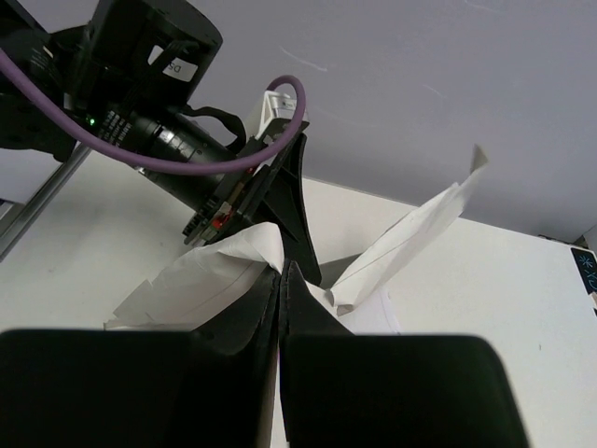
Determine the additional camera distance of the point at (269, 211) over the point at (384, 269). [cm] No need to be exact. Just the number. Answer: 5
What depth would a depth sensor at the camera report for the point at (366, 77)? [cm] No need to be exact. Just the number. Answer: 43
How far back from the lens is the point at (525, 15)? [cm] No need to be exact. Just the number. Answer: 36
Is the point at (469, 249) nearer to the point the photo was taken from than the point at (229, 17)? Return a boolean. Answer: false
